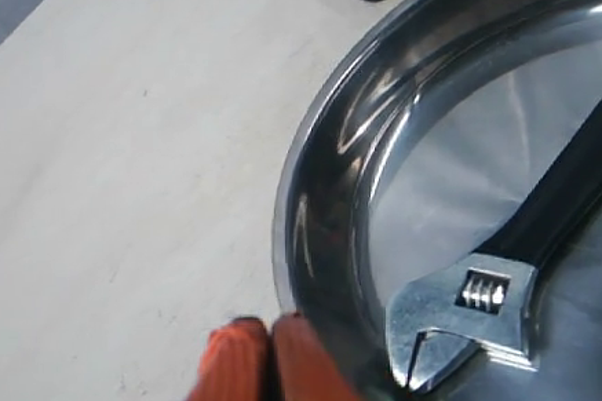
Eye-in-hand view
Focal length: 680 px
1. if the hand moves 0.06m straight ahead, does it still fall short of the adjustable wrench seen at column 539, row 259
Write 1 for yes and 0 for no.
1
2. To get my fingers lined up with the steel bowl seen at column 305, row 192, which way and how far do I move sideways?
It comes to 0.017m to the right.
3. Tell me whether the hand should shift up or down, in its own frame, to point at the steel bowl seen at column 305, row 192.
In gripper coordinates, pointing straight at the steel bowl seen at column 305, row 192 requires the gripper to move down.
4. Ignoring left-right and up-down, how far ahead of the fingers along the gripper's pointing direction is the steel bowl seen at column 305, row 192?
Approximately 0.162m.
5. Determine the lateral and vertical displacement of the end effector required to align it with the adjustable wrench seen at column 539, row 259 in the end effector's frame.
Move the gripper 0.098m to the right and 0.038m down.
